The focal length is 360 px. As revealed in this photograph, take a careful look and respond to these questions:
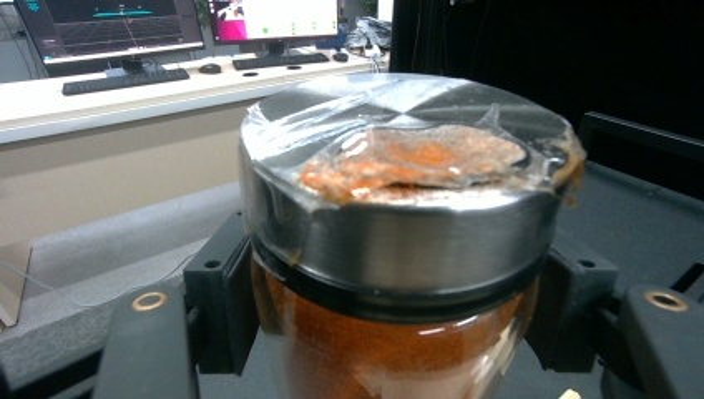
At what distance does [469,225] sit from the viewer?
0.180 ft

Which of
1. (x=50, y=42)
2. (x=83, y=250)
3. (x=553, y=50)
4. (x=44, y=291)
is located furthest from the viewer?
(x=50, y=42)

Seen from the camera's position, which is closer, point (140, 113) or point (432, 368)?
point (432, 368)

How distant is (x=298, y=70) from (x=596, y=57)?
1109mm

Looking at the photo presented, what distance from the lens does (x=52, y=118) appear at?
1149 millimetres

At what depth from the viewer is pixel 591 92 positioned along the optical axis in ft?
3.179

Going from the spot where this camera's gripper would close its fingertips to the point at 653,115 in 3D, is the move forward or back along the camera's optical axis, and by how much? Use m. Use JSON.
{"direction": "forward", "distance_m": 0.770}

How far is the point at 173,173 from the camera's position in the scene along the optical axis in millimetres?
1409

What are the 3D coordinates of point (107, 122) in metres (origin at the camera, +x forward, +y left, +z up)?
(1.198, 0.819, 0.260)

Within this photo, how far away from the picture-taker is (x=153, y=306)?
67mm

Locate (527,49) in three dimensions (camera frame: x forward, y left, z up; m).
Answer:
(1.045, -0.511, 0.440)

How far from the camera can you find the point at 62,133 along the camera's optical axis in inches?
45.11

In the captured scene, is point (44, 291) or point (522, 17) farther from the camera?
point (44, 291)

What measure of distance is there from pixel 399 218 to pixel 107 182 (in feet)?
4.946

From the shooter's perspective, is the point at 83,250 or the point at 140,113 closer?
the point at 140,113

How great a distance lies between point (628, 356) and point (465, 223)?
43 mm

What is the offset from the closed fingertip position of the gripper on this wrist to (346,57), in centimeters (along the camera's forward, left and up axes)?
(159.1, 3.7, 68.2)

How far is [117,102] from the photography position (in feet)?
4.166

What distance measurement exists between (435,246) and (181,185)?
156.1cm

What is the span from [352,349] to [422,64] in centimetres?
116.7

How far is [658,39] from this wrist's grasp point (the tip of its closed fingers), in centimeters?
107.5

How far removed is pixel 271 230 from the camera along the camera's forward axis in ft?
0.211

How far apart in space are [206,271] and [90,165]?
1446 millimetres

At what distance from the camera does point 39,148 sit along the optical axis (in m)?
1.121

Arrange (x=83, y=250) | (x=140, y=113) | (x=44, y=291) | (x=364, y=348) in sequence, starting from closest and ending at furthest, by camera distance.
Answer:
(x=364, y=348) < (x=140, y=113) < (x=44, y=291) < (x=83, y=250)

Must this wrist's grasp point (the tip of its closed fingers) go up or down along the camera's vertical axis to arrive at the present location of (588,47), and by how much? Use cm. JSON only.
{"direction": "up", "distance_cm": 40.8}

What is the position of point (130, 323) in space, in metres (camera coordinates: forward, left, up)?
(0.062, 0.039, -0.021)
